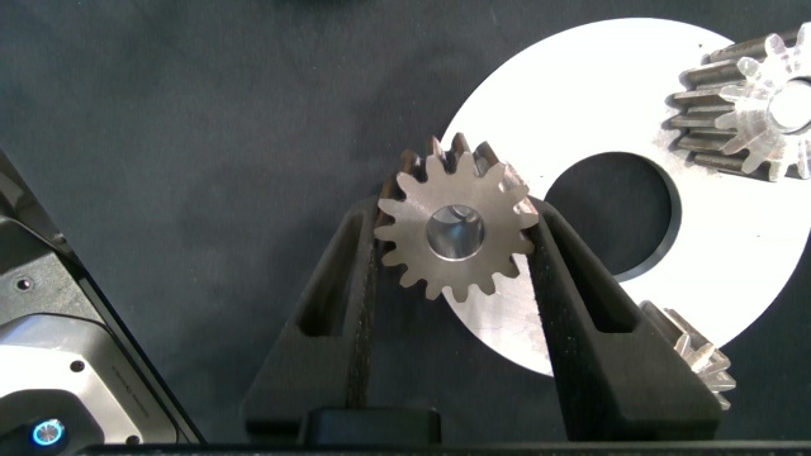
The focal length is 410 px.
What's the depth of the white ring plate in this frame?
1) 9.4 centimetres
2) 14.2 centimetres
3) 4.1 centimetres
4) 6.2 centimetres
2
